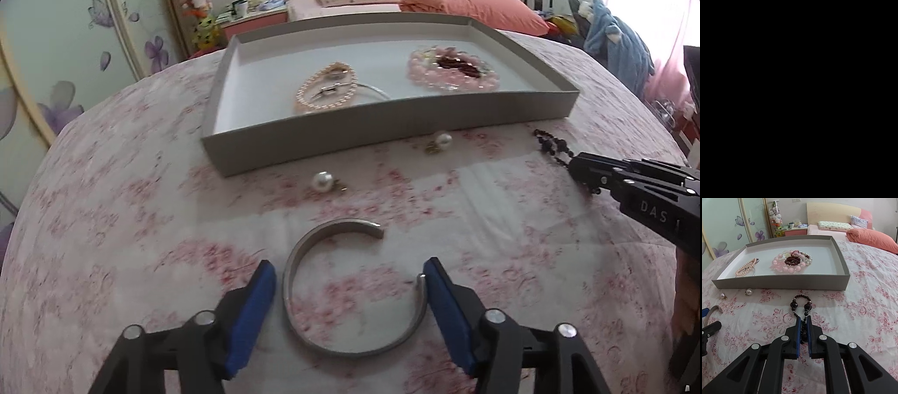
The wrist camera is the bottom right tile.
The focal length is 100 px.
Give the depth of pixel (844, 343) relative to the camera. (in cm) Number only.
10
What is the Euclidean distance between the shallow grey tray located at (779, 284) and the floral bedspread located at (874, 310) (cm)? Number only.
17
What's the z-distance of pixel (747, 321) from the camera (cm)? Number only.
14
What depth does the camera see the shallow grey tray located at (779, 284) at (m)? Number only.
0.16
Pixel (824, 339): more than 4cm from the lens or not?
Yes
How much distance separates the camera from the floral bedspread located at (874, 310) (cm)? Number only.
12
